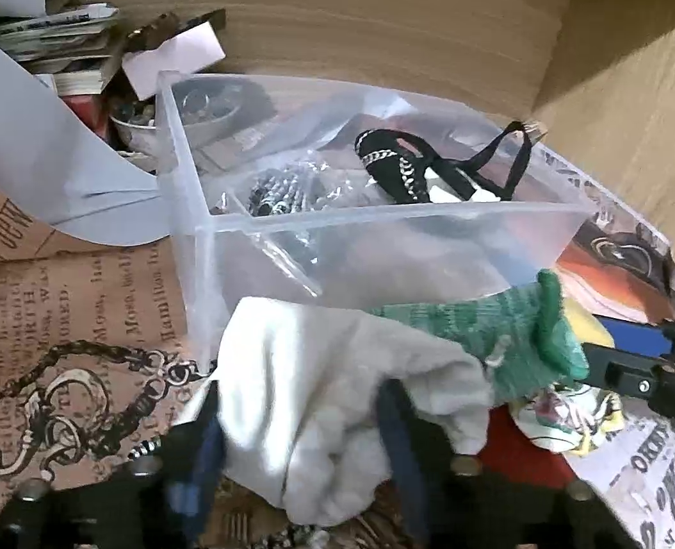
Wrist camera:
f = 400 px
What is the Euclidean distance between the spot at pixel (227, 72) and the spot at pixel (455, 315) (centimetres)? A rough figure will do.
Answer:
31 centimetres.
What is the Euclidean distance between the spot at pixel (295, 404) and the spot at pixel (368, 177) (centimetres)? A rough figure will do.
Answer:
18 centimetres.
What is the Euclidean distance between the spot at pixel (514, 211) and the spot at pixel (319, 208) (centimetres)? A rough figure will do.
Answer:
10 centimetres.
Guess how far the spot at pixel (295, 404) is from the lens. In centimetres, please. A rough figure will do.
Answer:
10 centimetres.
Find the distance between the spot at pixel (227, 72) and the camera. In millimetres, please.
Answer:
325 millimetres.
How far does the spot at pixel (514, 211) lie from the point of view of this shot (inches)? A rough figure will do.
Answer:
7 inches.
